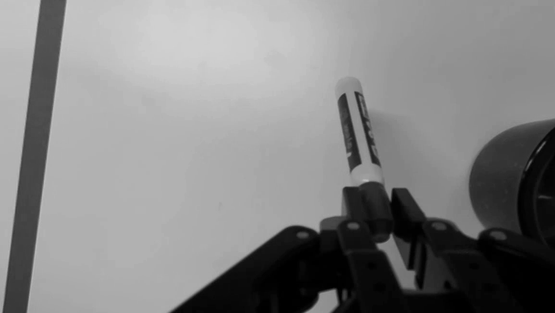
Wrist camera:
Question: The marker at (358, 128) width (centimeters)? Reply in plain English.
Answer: Edge to edge, the marker at (358, 128) spans 1.5 cm.

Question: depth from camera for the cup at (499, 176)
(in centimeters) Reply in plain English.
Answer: The cup at (499, 176) sits 21.8 cm from the camera.

